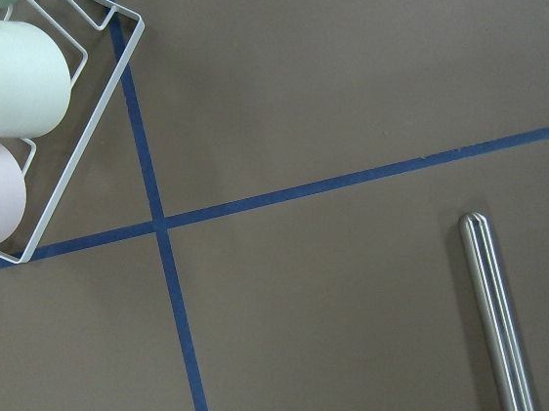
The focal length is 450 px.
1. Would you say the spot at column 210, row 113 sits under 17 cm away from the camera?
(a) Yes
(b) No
b
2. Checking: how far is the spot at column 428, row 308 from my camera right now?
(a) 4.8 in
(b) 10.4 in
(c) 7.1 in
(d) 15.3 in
d
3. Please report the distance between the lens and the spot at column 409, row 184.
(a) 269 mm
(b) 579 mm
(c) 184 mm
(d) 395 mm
d
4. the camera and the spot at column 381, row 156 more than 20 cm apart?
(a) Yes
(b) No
a
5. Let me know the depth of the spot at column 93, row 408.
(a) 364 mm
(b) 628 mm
a
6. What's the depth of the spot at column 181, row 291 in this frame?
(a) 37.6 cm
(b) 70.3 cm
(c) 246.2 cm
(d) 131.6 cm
a
